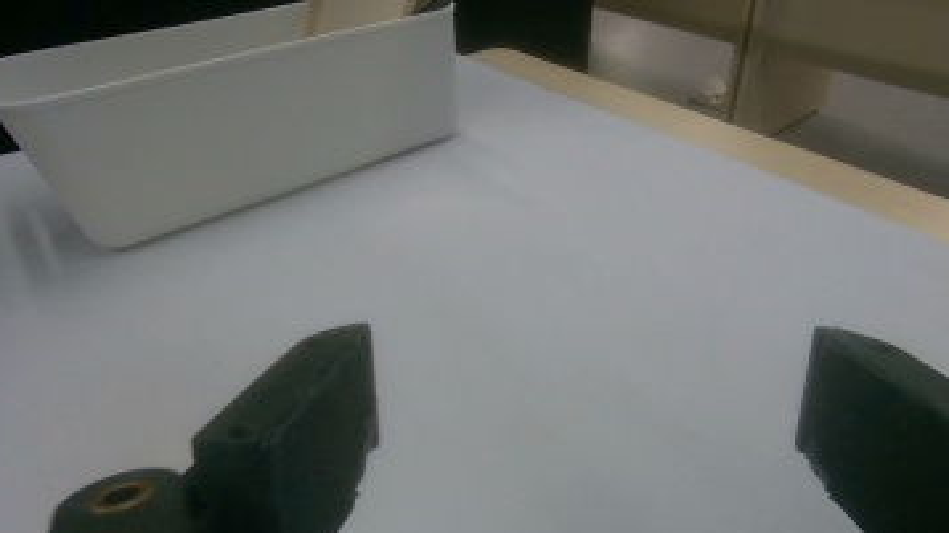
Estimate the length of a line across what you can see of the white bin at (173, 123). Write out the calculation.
Real size: about 25.5 cm
Opposite edges: (29, 158), (451, 81)
Apparent size = sqrt((451 - 29)^2 + (158 - 81)^2) = 429 px
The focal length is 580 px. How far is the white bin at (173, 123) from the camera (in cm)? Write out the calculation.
Distance from the camera = focal length * real size / apparent size = 580 * 25.5 / 429 = 34.5 cm
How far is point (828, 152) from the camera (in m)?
1.907
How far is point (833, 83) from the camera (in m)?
2.330
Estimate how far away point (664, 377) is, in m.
0.263
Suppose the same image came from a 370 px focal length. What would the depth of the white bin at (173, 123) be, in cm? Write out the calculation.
Distance from the camera = focal length * real size / apparent size = 370 * 25.5 / 429 = 22.0 cm
